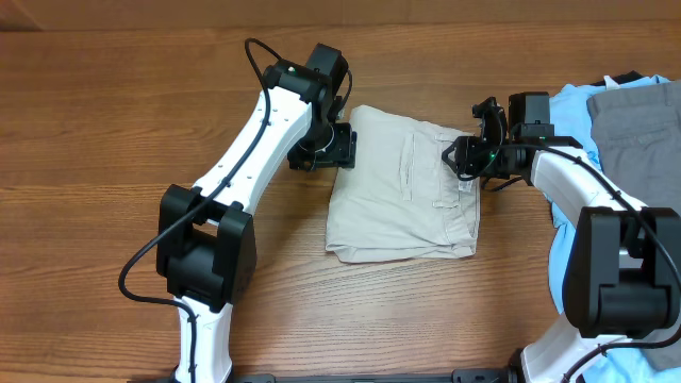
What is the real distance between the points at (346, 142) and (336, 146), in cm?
1.6
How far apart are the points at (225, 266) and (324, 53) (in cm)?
34.4
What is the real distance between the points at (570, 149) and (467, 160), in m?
0.199
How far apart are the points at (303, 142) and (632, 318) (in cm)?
46.5
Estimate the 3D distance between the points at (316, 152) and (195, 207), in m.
0.268
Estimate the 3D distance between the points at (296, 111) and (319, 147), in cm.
16.6
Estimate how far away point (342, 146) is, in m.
0.763
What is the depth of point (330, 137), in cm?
73.9
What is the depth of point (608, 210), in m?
0.492
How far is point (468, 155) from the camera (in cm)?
82.6
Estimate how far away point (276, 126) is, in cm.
55.6
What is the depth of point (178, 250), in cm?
50.5
